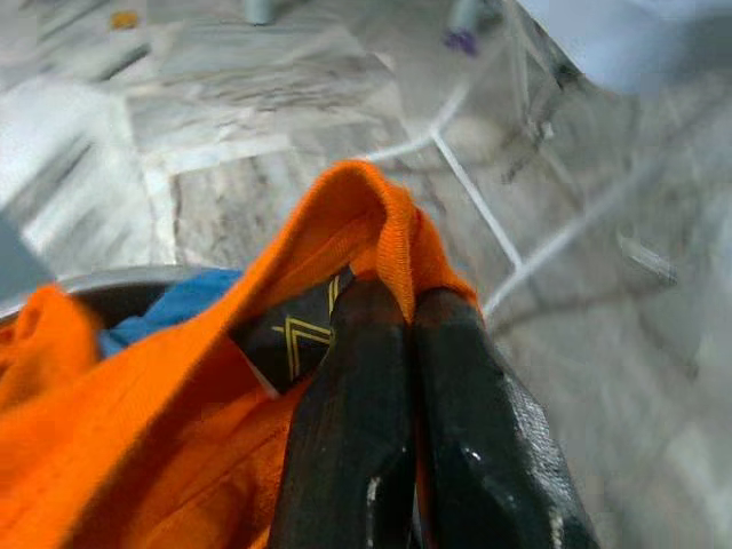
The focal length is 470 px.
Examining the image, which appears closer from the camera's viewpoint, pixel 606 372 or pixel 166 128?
pixel 606 372

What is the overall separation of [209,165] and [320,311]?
1051mm

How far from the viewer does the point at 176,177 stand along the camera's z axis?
3.385 feet

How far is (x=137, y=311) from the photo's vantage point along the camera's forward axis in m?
0.262

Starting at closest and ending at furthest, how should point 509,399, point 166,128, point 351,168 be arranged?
point 509,399 → point 351,168 → point 166,128

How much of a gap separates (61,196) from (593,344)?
113.0 centimetres

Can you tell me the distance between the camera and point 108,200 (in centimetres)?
98.6

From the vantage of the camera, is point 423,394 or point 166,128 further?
point 166,128

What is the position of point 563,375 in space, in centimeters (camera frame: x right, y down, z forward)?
(35.8, 18.7, 85.5)

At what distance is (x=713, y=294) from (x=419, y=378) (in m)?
1.135

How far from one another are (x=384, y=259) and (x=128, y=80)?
54.23 inches

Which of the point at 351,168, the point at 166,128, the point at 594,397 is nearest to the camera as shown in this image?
the point at 351,168

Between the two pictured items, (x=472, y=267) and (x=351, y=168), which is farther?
(x=472, y=267)

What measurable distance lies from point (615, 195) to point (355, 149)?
0.615 m

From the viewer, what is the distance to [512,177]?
1095 millimetres

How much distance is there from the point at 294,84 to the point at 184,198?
1.528 feet

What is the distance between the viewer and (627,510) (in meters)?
0.763

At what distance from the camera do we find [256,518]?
0.103 meters

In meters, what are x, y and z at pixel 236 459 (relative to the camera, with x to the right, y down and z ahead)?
(-0.030, 0.042, 0.106)

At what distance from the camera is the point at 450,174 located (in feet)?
3.567

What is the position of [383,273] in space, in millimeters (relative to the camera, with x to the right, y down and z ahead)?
(3, 0, 86)

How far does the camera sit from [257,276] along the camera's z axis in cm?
9.5

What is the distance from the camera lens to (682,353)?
2.919ft
